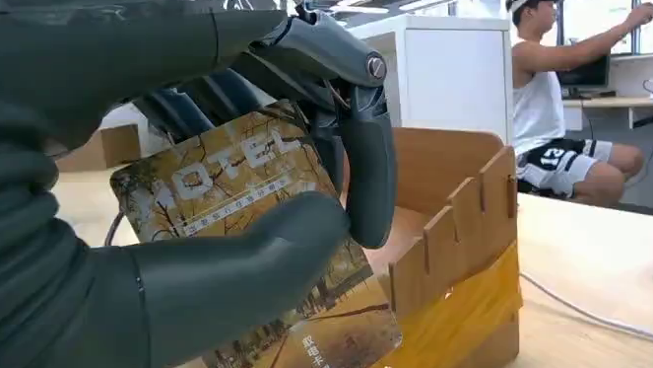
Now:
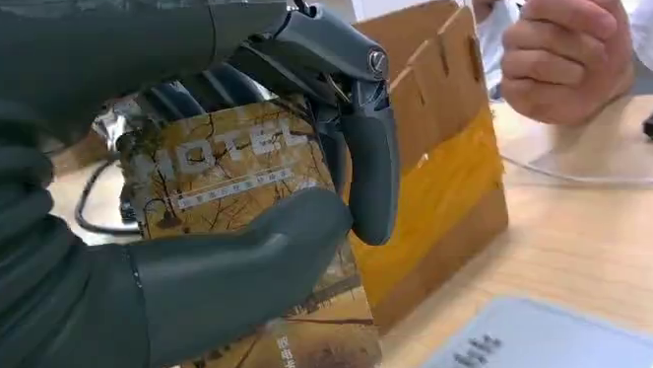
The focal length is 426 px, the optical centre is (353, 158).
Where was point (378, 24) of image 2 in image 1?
[423, 136]
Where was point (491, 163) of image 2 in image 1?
[511, 296]
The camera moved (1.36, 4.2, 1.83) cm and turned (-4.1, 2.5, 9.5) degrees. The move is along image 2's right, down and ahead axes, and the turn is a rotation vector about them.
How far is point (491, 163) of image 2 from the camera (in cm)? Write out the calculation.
Same point in image 1: (511, 296)
Lens distortion: small
Without the rotation = (511, 296) rotated by (4.1, -2.5, -9.5) degrees = (505, 236)
Disparity in y = 236 - 163 = 73 px
Pixels from centre = 236 - 158 = 78 px
Depth = (focal length × move down - pixels from centre × move ahead) / disparity = (426 × 4.2 - 78 × 1.83) / 73 = (1789.2 - 142.74) / 73 = 1646.46 / 73 = 22.6 cm
